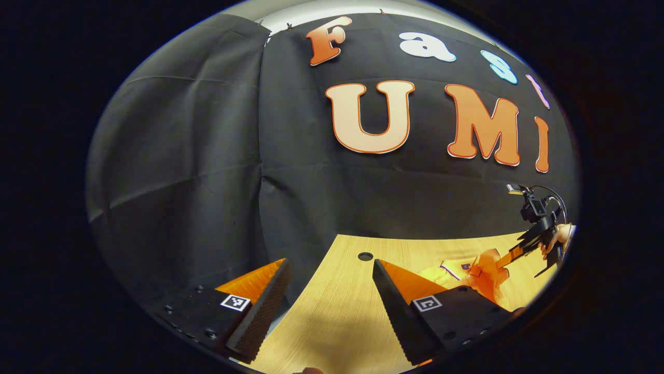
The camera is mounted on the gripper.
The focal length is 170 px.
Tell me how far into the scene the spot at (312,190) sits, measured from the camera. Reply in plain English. Roughly 26.6in.
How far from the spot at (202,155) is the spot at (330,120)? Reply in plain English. ~19.4in
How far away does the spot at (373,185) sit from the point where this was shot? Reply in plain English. About 25.0in from the camera.
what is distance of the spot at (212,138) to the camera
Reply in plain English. Roughly 16.2in.
